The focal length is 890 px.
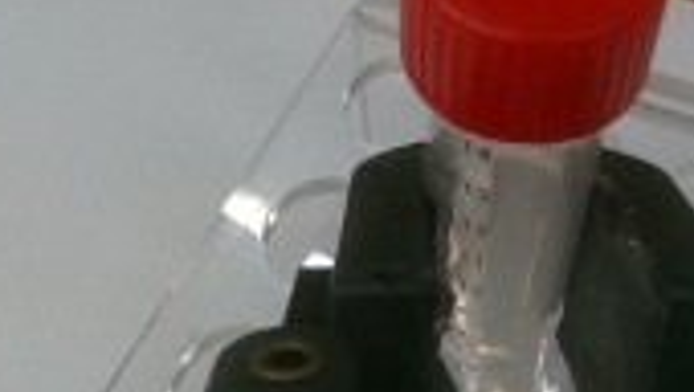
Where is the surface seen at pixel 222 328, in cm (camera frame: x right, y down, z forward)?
(-2.6, 2.8, 19.2)

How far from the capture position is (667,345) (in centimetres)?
7.2

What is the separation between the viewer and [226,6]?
24.3 cm

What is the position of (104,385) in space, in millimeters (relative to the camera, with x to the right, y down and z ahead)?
(-50, 39, 188)

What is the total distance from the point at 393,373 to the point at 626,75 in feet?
0.113

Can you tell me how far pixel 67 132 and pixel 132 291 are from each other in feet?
0.164

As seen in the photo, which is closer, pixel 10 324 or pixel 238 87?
pixel 10 324

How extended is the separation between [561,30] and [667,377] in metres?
0.036

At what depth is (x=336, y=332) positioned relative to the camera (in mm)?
77

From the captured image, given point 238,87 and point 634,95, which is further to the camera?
point 238,87

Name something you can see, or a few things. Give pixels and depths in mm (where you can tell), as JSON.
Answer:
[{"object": "red screw cap", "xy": [536, 2], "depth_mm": 52}, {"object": "clear plastic tube", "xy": [512, 271]}]

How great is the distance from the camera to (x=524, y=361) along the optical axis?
3.86 inches

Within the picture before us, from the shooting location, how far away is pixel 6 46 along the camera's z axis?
243 mm

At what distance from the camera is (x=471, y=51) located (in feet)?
0.173

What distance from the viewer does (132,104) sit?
0.747 feet

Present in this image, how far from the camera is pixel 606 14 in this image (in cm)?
5.1

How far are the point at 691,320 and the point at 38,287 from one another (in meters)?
0.163

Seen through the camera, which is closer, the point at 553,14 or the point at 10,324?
the point at 553,14
